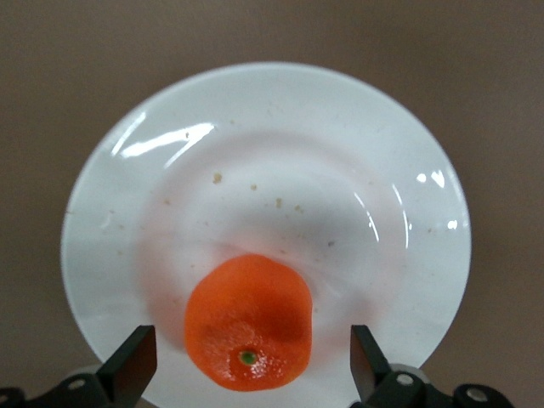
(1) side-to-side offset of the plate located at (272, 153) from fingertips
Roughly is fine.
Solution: Just about 1 cm right.
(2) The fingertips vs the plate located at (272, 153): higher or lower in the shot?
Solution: In the shot, the fingertips appear lower than the plate located at (272, 153).
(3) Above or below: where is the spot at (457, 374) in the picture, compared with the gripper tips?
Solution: In the picture, the spot at (457, 374) is below the gripper tips.
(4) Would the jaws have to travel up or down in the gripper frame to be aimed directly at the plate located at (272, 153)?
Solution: You'd move up.
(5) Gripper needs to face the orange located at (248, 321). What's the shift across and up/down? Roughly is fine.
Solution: Go 0 cm left and 1 cm up.
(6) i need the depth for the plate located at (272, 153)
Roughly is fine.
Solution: Its depth is about 18 cm.
